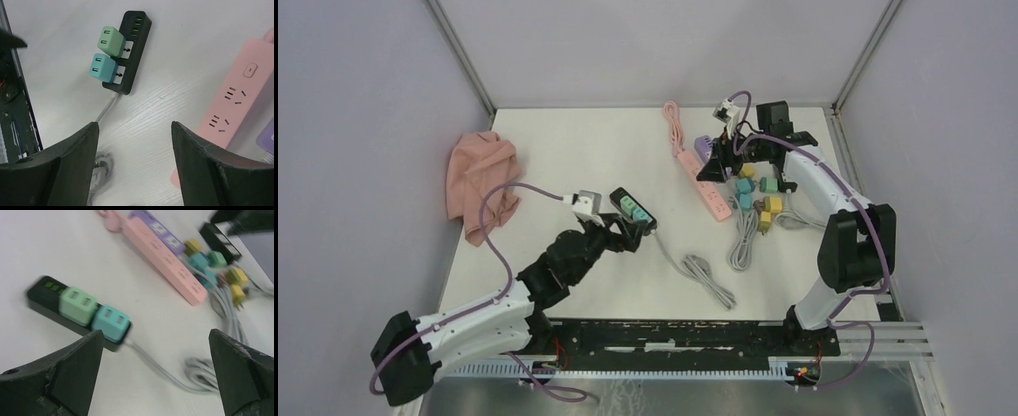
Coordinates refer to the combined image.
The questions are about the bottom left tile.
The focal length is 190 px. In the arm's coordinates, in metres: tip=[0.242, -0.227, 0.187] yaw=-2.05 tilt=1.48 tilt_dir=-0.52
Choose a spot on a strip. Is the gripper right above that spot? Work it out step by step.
Strip: at (40, 296)
Going straight down, the gripper lands at: (110, 383)
Gap right in the picture ≈ -0.120 m
Gap up in the picture ≈ 0.103 m
Picture right, in the arm's axes = (cos(yaw), sin(yaw)) = (cos(-2.05), sin(-2.05)) = (-0.461, -0.887)
Picture up, in the arm's axes = (-sin(yaw), cos(yaw)) = (0.887, -0.461)
Move = gap right × picture right + gap up × picture up = -0.120 × (-0.461, -0.887) + 0.103 × (0.887, -0.461) = (0.147, 0.059) m
New position = tip + move = (0.242, -0.227) + (0.147, 0.059) = (0.389, -0.168) m
Length of the move = √(0.147² + 0.059²) = 0.158 m
Lined up (within 0.02 m)? 0.158 ≥ 0.02, so no
